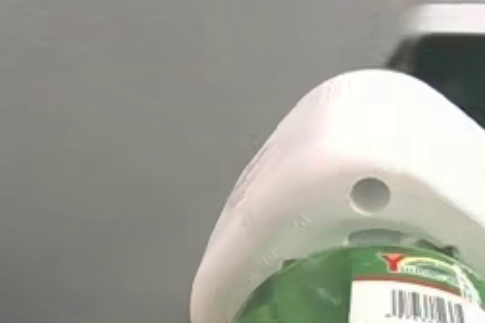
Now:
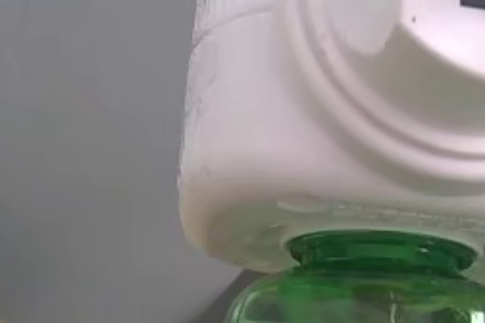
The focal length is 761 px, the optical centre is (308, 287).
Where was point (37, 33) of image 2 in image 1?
[7, 84]
